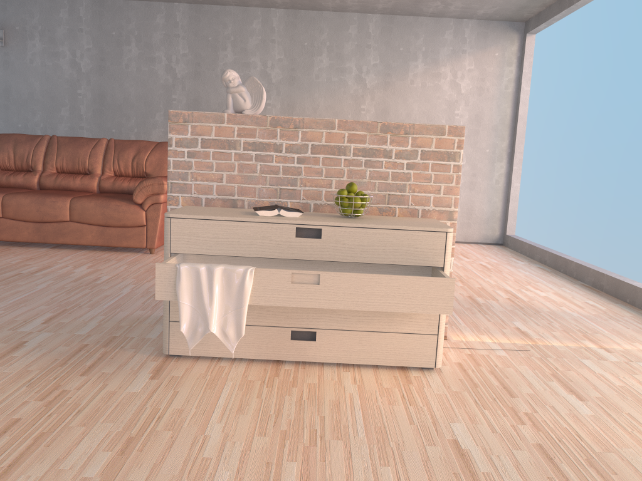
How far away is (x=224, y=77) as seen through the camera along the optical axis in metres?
2.67

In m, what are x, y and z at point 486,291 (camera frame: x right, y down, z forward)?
(1.17, 0.36, 3.95)

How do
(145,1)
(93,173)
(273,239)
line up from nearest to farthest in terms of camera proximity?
1. (273,239)
2. (93,173)
3. (145,1)

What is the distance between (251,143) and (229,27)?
13.0 ft

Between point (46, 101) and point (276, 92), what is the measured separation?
8.43ft

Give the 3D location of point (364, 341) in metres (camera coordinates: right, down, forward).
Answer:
(0.18, 0.42, 2.32)

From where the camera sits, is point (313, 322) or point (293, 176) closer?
point (313, 322)

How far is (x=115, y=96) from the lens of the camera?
618 centimetres

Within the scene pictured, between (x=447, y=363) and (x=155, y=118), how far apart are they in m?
4.85

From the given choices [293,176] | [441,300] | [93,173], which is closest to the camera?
[441,300]

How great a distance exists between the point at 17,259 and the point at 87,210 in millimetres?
669

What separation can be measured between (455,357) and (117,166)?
3.93 meters

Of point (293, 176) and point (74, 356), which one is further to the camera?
point (293, 176)

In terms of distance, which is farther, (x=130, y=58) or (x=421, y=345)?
(x=130, y=58)

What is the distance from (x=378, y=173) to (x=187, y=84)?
4.15 meters

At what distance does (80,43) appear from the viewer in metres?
6.10

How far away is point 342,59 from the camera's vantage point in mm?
6125

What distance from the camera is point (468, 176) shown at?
20.7 ft

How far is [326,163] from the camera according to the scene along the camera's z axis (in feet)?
8.75

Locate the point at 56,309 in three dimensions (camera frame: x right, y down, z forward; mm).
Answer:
(-1411, 366, 2962)

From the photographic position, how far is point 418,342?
7.62 ft

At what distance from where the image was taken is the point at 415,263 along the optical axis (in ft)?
7.46

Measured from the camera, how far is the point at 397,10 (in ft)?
19.3
